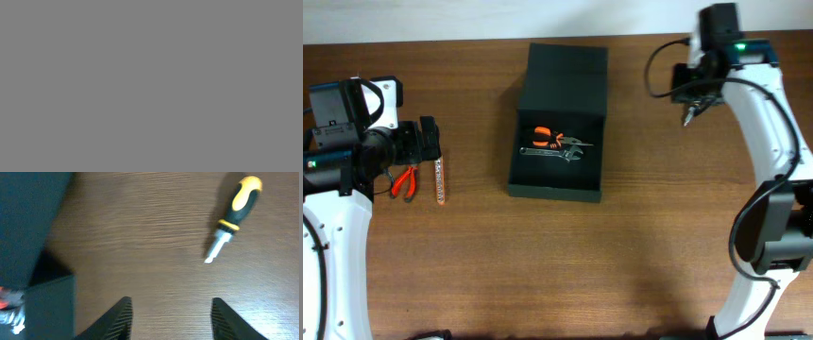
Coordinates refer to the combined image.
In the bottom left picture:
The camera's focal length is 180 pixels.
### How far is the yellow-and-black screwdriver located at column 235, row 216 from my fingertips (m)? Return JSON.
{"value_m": 0.161}

